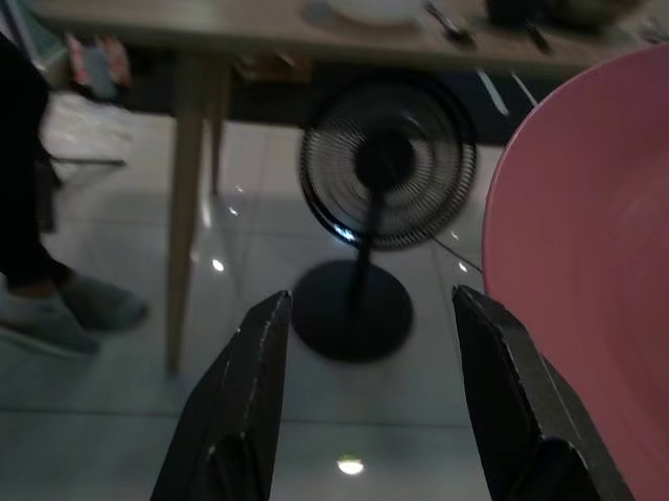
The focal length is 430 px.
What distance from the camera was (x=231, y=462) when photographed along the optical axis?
0.224 feet

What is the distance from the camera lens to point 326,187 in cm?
79.9

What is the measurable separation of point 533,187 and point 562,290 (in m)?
0.04

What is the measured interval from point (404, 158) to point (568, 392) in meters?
0.73

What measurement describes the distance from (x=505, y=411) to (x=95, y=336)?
40.61 inches

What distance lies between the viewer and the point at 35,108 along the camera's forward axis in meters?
0.78

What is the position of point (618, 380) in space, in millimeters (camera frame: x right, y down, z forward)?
(87, 41, 136)

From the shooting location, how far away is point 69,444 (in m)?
0.80

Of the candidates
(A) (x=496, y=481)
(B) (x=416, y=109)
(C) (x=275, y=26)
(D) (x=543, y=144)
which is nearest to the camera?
(A) (x=496, y=481)

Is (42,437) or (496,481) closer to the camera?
(496,481)

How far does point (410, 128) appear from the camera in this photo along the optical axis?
0.75 metres

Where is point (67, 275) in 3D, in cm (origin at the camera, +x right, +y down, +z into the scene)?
(-57.7, 5.5, 91.6)

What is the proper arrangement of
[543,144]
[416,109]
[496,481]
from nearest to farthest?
[496,481] < [543,144] < [416,109]

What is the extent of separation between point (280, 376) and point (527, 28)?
63.8cm

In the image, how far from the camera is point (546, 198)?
0.15m

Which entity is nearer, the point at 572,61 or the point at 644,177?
the point at 644,177

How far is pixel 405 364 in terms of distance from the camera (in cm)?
95.7

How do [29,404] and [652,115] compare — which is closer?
[652,115]

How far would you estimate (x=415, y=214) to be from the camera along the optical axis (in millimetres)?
783

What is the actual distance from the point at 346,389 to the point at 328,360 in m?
0.07

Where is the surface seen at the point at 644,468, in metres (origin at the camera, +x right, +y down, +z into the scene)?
(0.082, 0.059, 0.117)

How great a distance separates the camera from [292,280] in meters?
1.10

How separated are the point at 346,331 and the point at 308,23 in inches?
25.51
